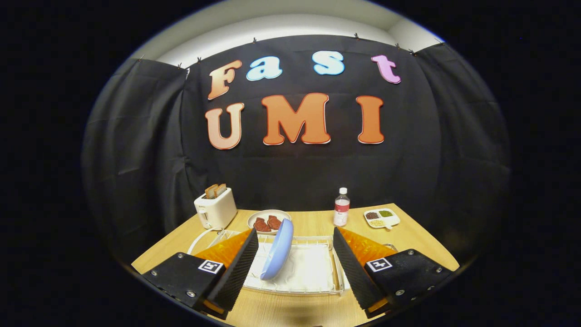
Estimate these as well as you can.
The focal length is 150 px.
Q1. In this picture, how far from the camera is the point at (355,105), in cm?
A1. 64.4 cm or so.

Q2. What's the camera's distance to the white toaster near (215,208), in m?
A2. Estimated at 0.492 m.

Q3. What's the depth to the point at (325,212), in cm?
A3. The depth is 70.5 cm.

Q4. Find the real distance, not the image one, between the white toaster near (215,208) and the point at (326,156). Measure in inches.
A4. Looks like 22.3 in.

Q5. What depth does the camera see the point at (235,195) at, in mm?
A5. The point at (235,195) sits about 829 mm away.

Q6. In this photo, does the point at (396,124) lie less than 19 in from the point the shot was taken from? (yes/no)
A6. no

